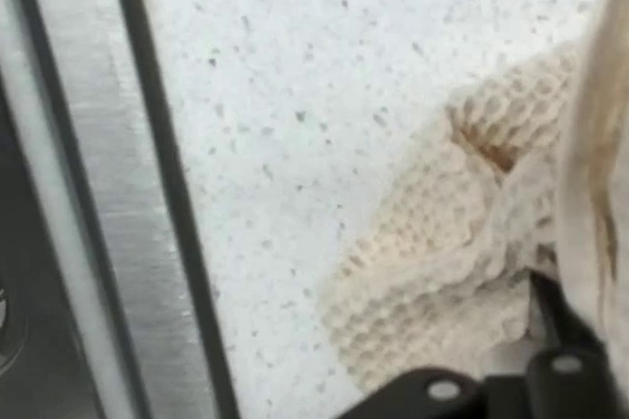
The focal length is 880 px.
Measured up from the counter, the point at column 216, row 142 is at 0 mm.
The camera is 219 mm above the counter.
